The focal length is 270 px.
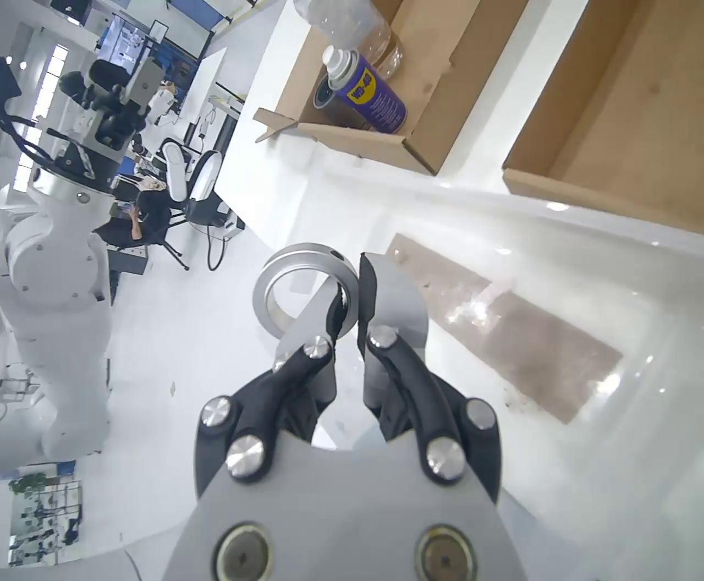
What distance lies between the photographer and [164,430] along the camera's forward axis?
2569 millimetres

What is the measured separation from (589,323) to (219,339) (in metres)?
2.479

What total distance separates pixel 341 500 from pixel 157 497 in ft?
12.058

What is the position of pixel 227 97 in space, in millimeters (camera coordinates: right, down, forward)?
(-1320, -1936, 2681)

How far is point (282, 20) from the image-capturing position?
655 mm

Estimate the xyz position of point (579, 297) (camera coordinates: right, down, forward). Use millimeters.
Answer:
(162, 12, 181)

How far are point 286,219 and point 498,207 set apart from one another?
0.349 metres

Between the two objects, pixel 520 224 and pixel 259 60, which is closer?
pixel 520 224

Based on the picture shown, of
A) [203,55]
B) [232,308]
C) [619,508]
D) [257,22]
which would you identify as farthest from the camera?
[203,55]

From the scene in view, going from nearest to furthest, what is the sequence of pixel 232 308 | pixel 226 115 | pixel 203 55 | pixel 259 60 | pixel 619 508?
pixel 619 508 → pixel 232 308 → pixel 226 115 → pixel 259 60 → pixel 203 55

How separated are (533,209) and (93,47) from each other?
23.252 feet

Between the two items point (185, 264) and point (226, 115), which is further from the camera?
point (185, 264)

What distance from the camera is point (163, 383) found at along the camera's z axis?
9.255 ft

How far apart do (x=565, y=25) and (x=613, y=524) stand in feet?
1.276

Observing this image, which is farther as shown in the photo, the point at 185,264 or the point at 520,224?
the point at 185,264

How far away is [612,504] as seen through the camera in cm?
14.7

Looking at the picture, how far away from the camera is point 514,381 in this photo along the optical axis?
0.658 ft

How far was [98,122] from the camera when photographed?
248 mm

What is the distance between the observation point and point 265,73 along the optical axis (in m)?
0.664

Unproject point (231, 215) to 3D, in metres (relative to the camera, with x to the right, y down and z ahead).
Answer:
(-1.129, -0.601, 2.448)

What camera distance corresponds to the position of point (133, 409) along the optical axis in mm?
3213

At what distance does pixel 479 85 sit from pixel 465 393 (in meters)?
0.292

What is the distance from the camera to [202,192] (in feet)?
7.469
